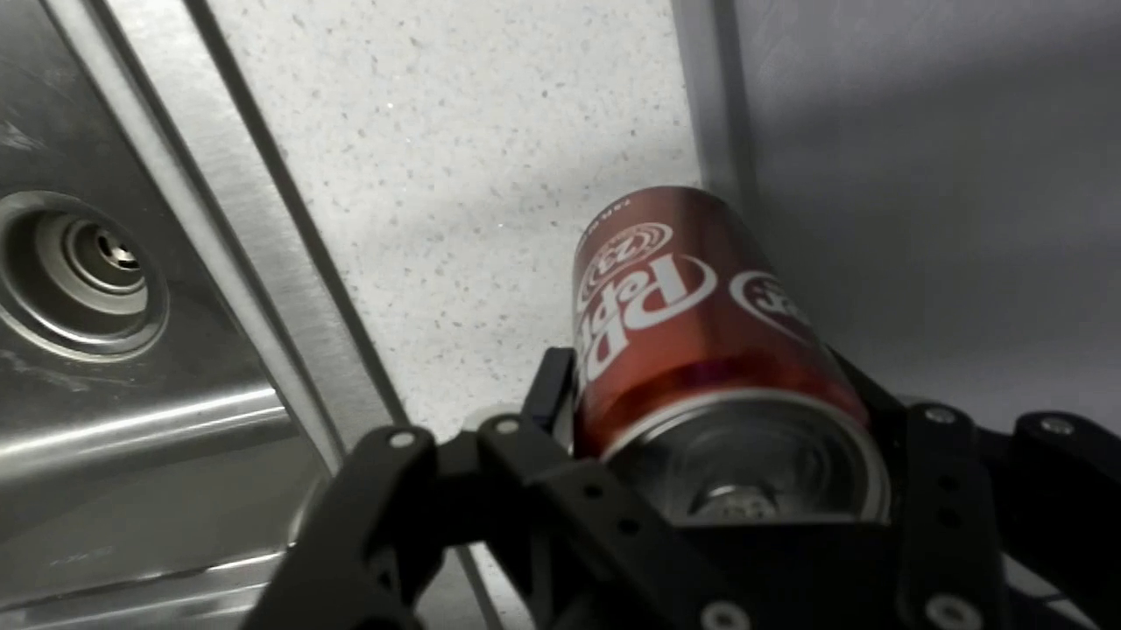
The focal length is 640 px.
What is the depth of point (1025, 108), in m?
0.212
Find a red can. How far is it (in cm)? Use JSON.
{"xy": [722, 416], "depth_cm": 11.9}
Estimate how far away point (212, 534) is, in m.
0.356
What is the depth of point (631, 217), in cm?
18.0
